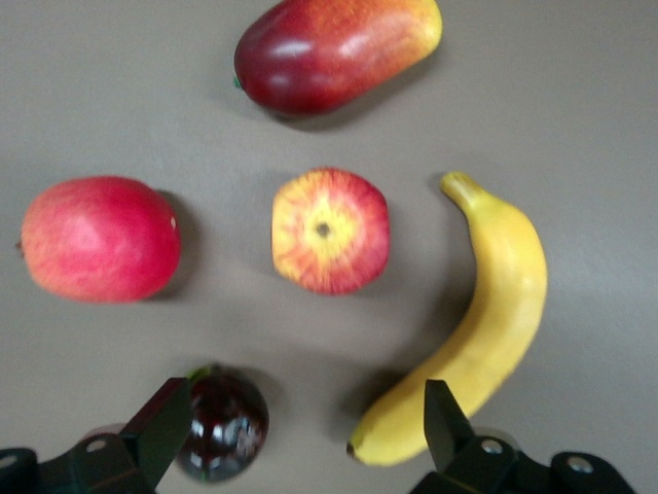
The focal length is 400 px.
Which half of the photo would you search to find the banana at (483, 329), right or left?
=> right
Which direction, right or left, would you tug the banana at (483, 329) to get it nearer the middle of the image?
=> left
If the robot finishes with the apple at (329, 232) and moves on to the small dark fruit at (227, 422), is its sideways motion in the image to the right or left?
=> left
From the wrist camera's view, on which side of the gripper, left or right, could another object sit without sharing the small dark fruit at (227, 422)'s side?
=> right
